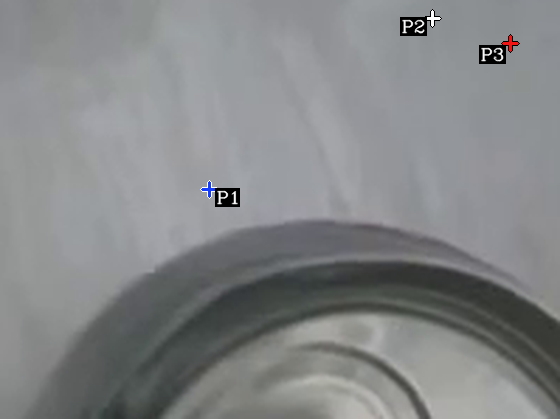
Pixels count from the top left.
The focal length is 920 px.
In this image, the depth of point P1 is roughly 204 millimeters.
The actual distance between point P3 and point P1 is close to 80 millimeters.
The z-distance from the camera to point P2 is 221 millimeters.
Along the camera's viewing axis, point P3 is 223 millimeters out.
